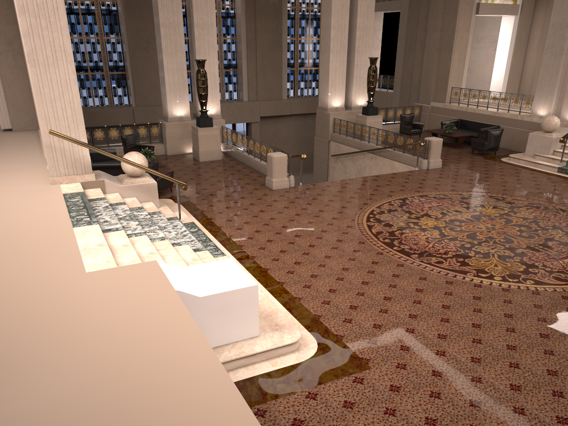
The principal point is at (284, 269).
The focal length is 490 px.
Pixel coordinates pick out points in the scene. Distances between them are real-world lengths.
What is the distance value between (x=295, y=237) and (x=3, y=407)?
620 cm

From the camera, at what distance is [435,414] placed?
15.5 feet

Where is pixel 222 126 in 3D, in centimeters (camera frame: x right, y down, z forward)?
(-197, -459, 1569)

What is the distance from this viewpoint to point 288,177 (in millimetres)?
12000

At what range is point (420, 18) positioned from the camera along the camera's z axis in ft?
63.3

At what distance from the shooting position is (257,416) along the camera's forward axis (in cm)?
468

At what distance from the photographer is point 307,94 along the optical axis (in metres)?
25.0

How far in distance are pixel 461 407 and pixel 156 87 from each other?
65.5 ft

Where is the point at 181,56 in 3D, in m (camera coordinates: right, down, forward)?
(-3.10, -6.41, 14.73)

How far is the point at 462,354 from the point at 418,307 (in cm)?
112

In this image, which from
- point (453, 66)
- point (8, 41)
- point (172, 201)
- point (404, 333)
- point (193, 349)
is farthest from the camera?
point (453, 66)

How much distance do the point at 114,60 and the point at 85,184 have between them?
1423 cm

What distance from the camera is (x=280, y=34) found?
2253cm

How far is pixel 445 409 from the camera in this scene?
4770mm

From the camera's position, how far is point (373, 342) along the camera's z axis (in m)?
5.84

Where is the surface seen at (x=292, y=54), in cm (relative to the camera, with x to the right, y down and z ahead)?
(39, -1047, 2380)

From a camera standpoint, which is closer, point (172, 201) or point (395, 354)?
point (395, 354)

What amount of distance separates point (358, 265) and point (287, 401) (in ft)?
11.3

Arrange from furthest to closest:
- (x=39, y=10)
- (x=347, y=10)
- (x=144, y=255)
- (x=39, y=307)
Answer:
1. (x=347, y=10)
2. (x=39, y=10)
3. (x=144, y=255)
4. (x=39, y=307)

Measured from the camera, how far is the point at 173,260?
21.5 ft

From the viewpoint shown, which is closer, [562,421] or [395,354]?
[562,421]

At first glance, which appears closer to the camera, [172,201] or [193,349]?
[193,349]

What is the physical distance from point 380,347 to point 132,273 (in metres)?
2.95
